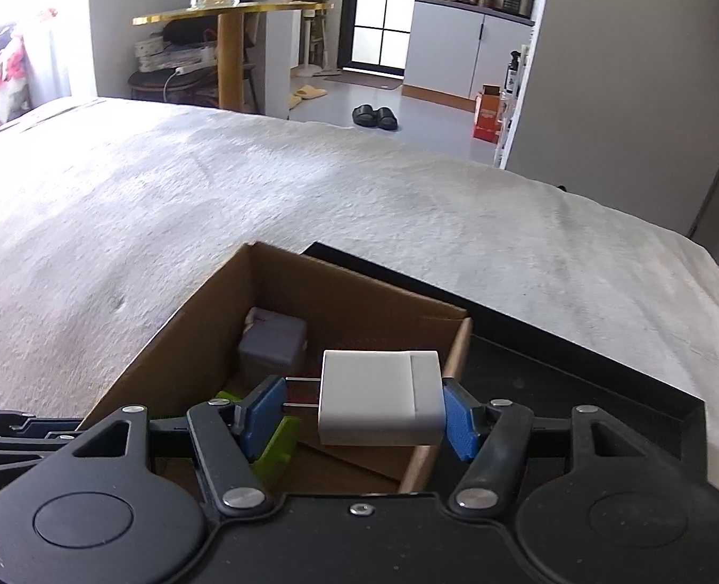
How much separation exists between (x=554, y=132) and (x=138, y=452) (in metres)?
1.660

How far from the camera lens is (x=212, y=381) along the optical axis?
0.840 ft

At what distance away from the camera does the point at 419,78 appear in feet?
8.332

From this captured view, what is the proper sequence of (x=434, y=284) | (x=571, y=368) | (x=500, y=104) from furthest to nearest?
(x=500, y=104) > (x=434, y=284) > (x=571, y=368)

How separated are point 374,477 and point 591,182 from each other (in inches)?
63.37

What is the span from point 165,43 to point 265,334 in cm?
173.4

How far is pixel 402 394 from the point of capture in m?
0.125

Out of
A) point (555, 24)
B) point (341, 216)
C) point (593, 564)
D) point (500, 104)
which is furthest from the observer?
point (500, 104)

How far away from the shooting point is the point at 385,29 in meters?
2.761

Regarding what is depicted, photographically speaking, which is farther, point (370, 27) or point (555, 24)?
point (370, 27)

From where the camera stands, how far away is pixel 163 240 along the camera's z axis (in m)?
0.416

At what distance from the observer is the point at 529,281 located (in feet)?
1.416

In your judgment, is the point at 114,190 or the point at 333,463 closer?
the point at 333,463

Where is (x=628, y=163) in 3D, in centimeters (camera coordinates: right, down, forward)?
(109.5, -52.0, 127.4)

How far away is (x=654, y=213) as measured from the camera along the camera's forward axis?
1336 mm

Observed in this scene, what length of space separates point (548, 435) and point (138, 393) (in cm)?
19.4

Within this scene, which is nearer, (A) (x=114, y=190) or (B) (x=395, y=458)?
(B) (x=395, y=458)

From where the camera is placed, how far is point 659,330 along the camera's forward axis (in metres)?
0.379

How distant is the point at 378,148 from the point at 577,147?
1.122 meters

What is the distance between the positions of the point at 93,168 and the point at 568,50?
59.96 inches

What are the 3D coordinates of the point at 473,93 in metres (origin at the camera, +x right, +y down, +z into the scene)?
(0.794, -1.381, 2.434)

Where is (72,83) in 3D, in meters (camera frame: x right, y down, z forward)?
(-1.293, -0.928, 1.237)

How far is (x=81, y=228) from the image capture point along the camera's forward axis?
1.401 feet
